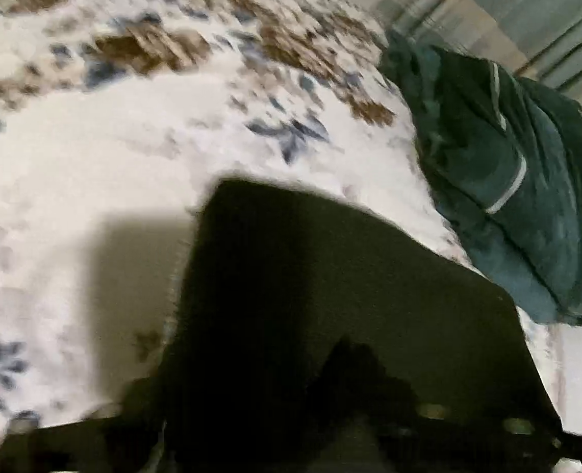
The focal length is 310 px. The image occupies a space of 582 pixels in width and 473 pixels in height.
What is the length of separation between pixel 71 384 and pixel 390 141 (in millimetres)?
468

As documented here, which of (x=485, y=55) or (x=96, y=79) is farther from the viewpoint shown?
(x=485, y=55)

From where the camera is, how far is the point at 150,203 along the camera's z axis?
216 mm

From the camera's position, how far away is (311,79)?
0.389 metres

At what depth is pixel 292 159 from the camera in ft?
1.003

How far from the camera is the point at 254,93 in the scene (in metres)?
0.319

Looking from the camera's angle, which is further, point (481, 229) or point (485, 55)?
point (485, 55)

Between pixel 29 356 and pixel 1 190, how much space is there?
0.410 feet

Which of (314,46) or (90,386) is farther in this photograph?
(314,46)

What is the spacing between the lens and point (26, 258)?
0.499ft

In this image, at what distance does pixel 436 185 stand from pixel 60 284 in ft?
1.527

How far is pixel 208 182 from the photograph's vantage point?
0.249m

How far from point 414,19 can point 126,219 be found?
3.665 ft

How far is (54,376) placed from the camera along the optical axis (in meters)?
0.137

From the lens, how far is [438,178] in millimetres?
420

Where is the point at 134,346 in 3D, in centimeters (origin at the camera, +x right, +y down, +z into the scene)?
(-10.0, 7.0, 17.4)

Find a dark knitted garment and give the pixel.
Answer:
[315, 307]

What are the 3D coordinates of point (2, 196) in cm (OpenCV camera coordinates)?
(-20.8, -3.6, 15.3)

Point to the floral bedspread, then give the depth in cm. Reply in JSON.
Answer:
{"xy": [70, 185], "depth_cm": 18.6}
